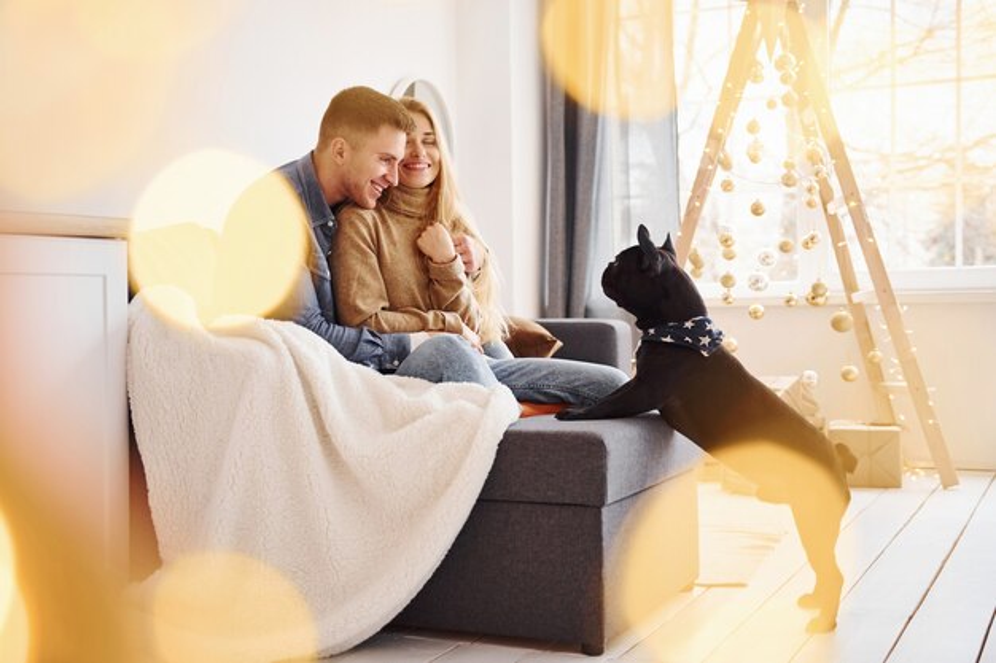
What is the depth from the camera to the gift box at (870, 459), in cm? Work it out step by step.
Opposite edges: (827, 433), (901, 433)
Physical size parallel to the image plane ≈ 24.2 cm
Apparent size = 901 − 827 = 74 px
Focal length ≈ 1180 px
Depth = focal length × physical size / apparent size = 1180 × 24.2 / 74 = 385.9 cm
